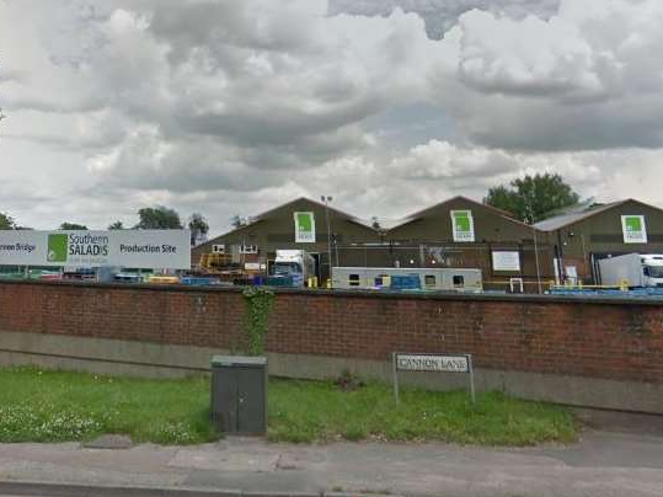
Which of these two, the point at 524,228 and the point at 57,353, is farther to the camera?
the point at 524,228

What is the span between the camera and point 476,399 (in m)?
7.91

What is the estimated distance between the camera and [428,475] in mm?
5519

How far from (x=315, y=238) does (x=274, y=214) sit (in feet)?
18.0

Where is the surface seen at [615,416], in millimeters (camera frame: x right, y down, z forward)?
(4985, 2945, 7580)

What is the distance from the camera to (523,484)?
524cm

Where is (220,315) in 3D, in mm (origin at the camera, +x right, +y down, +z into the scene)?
(-2495, 1518, 10199)

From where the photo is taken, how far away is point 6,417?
706cm

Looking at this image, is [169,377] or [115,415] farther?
[169,377]

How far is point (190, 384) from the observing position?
369 inches

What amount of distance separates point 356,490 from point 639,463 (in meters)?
4.08

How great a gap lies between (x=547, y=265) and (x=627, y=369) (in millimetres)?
40397

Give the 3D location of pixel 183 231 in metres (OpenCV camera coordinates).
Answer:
(-4.16, -0.47, 12.78)

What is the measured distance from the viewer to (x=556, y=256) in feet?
146

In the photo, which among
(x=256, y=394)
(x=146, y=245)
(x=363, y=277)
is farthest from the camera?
(x=363, y=277)

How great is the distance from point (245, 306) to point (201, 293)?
1.21 m

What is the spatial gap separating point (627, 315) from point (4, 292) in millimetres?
14634

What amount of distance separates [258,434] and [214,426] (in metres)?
0.69

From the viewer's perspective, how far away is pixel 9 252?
1446cm

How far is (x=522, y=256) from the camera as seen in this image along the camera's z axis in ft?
146

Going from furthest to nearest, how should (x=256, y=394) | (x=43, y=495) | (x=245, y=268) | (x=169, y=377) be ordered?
(x=245, y=268) > (x=169, y=377) > (x=256, y=394) > (x=43, y=495)

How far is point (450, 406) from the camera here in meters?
7.65

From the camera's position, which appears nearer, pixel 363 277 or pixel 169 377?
pixel 169 377
